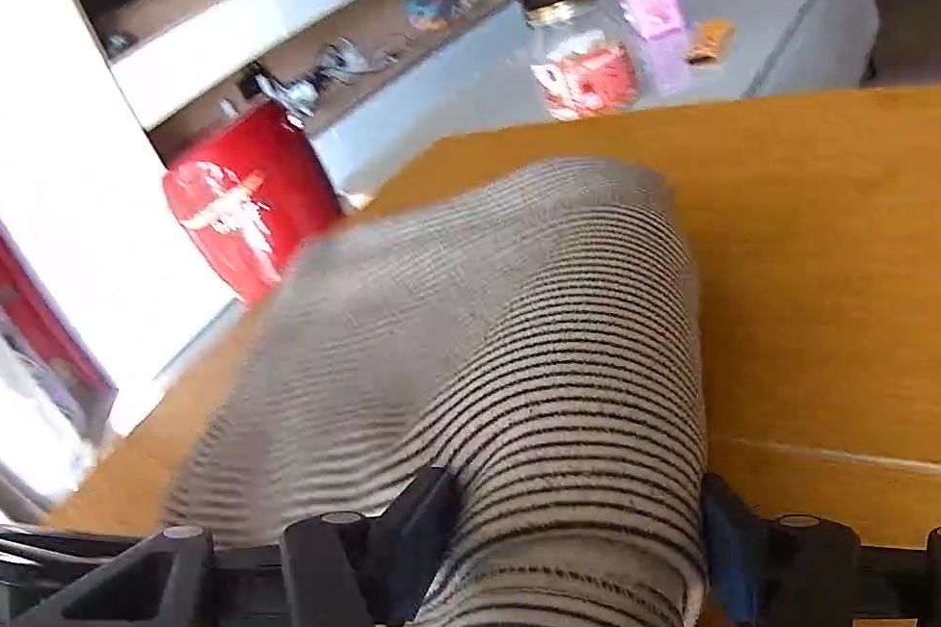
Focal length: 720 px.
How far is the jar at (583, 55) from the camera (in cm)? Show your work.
Real size ~ 11.2 cm
Edge pixels: (533, 69), (626, 44)
Size in pixels = sqrt((626 - 533)**2 + (69 - 44)**2) = 96 px
Depth = focal length * real size / size in pixels = 720 * 11.2 / 96 = 84.0 cm
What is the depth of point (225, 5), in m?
1.89
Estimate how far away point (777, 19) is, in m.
0.90
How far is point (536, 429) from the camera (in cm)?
12.0
